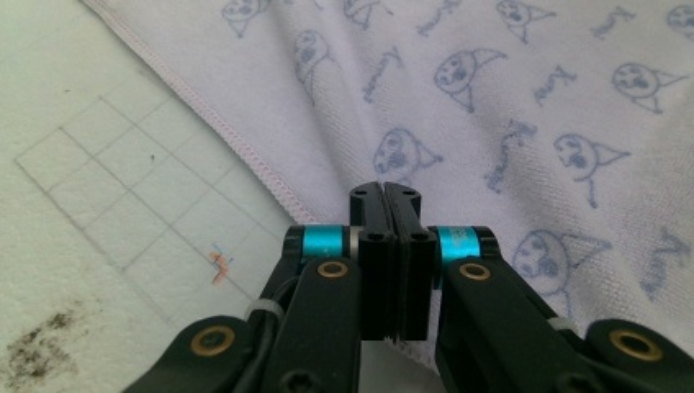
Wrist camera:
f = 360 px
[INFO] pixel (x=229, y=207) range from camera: 126 mm.
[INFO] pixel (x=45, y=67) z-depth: 161 mm.
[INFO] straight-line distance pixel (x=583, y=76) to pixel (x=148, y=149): 185 mm.
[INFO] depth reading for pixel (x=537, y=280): 97 mm.
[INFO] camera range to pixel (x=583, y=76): 154 mm.
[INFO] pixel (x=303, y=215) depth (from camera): 108 mm.
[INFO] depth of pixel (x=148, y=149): 138 mm.
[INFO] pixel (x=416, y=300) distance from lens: 79 mm.
